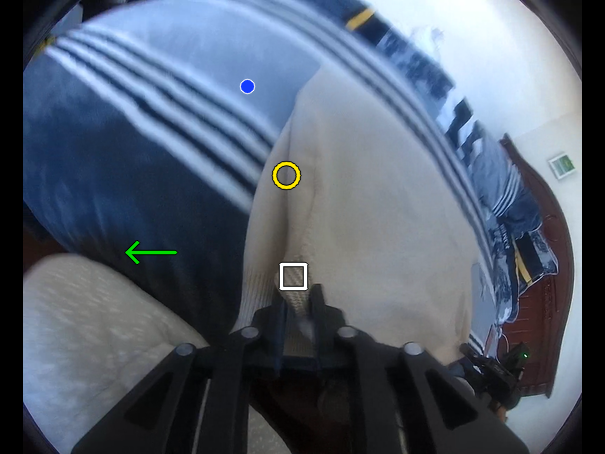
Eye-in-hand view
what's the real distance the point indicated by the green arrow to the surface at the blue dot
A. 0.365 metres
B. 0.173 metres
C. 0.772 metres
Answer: B
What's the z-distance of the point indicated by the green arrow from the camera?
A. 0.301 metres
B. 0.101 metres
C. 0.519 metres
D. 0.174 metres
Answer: B
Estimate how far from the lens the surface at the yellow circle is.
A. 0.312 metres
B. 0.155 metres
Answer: B
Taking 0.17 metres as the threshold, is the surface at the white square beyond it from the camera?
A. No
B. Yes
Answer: A
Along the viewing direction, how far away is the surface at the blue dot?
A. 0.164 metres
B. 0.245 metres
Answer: A
